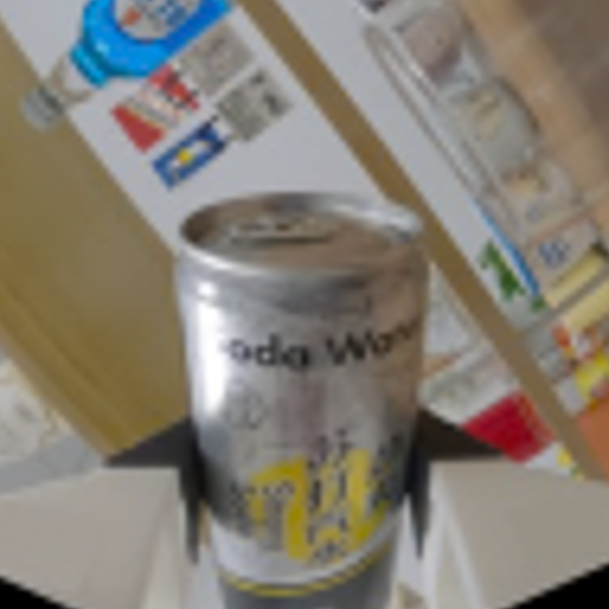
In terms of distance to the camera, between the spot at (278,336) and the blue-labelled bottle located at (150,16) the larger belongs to the blue-labelled bottle located at (150,16).
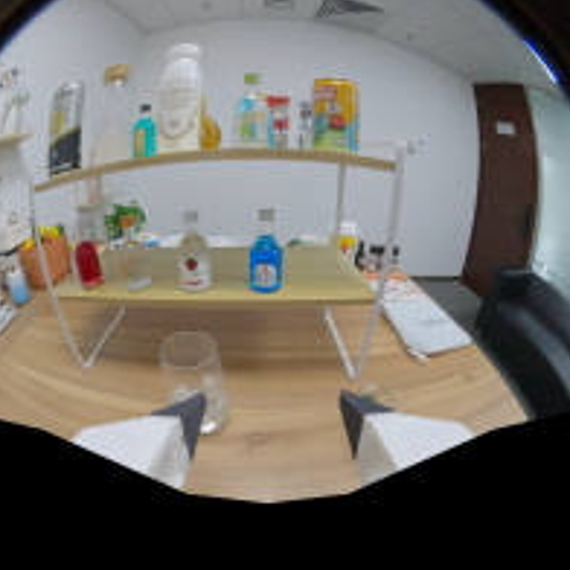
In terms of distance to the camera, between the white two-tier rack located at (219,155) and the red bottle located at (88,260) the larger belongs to the red bottle.
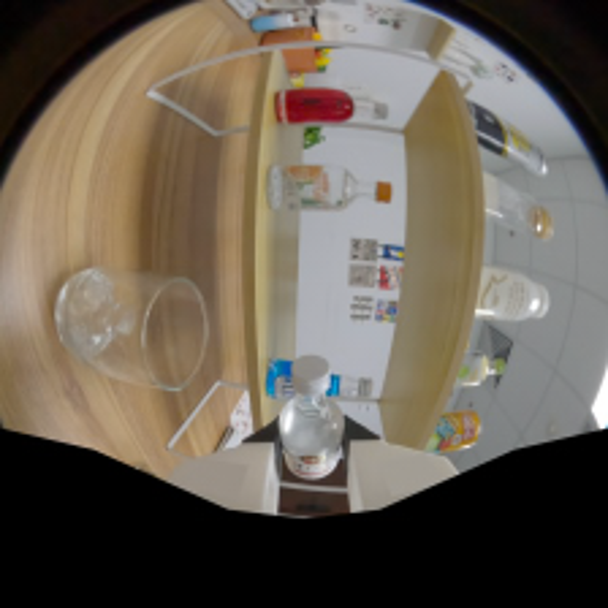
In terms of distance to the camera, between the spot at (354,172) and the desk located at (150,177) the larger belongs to the spot at (354,172).
